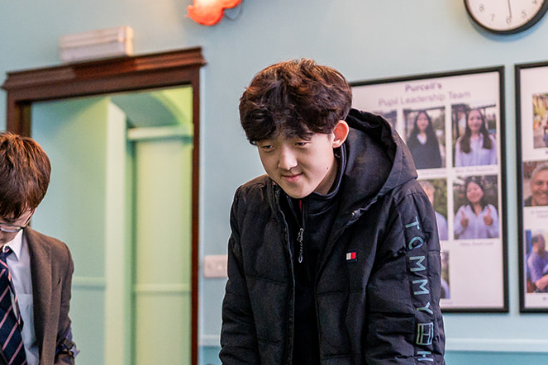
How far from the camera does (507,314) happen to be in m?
3.98

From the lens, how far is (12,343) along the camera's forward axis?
2.77 meters

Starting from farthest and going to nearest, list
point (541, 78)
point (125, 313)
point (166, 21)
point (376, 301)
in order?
point (125, 313) > point (166, 21) > point (541, 78) > point (376, 301)

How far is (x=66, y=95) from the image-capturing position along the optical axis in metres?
5.15

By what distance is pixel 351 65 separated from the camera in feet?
14.5

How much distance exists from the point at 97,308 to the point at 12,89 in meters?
1.29

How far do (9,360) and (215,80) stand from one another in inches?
88.2

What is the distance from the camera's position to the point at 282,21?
460 cm

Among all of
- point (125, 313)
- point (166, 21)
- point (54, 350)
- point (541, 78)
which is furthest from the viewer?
point (125, 313)

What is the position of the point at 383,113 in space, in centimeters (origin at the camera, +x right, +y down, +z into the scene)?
(43, -27, 430)

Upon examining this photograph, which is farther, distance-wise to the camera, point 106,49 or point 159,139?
point 159,139

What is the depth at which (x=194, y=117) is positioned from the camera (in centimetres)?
480

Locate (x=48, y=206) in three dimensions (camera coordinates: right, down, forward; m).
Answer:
(-1.17, 0.13, 5.57)

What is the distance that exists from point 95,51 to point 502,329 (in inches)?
88.6

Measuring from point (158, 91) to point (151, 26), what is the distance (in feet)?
1.96

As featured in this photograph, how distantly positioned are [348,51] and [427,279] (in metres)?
2.32

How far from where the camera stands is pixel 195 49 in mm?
4788

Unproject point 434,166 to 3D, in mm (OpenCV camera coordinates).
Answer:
(608, -61, 4178)

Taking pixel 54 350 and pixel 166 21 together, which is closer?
pixel 54 350

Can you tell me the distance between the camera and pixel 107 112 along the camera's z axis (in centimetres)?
578

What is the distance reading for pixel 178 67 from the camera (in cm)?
482

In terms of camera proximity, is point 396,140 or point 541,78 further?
point 541,78

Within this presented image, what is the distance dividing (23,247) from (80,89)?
2336 mm
